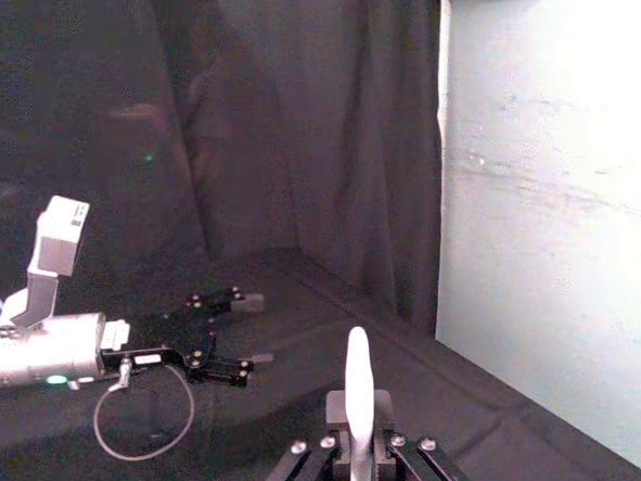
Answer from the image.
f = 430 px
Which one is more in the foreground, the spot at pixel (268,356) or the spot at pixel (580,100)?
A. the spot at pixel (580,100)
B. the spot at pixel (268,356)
B. the spot at pixel (268,356)

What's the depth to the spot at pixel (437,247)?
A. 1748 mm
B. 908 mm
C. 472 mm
B. 908 mm

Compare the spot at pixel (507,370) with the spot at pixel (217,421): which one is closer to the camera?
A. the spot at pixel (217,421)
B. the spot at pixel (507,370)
A. the spot at pixel (217,421)

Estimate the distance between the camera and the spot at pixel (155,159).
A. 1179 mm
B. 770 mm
B. 770 mm

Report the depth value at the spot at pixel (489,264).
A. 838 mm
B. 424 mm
A. 838 mm

